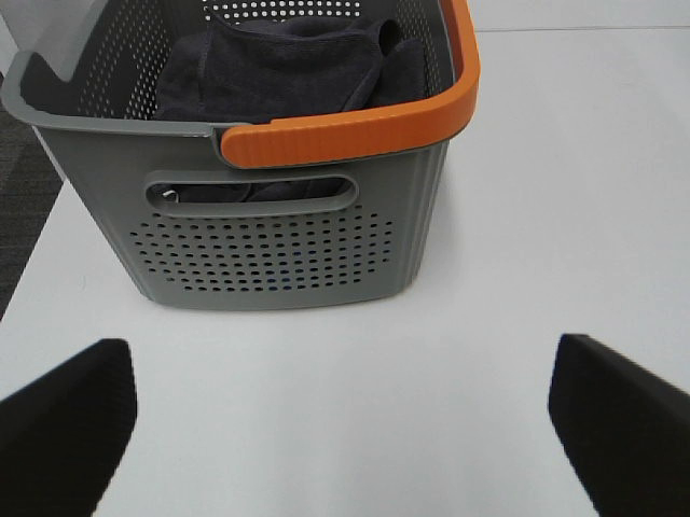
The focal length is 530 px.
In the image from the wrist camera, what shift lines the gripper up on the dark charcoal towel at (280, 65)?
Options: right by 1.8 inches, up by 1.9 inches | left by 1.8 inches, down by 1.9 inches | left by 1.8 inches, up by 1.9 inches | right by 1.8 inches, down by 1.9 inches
left by 1.8 inches, up by 1.9 inches
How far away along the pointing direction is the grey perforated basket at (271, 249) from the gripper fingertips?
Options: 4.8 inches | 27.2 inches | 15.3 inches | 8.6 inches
8.6 inches
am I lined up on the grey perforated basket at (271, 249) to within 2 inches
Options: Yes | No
No
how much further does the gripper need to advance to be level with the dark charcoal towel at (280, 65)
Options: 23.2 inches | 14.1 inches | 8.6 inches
14.1 inches
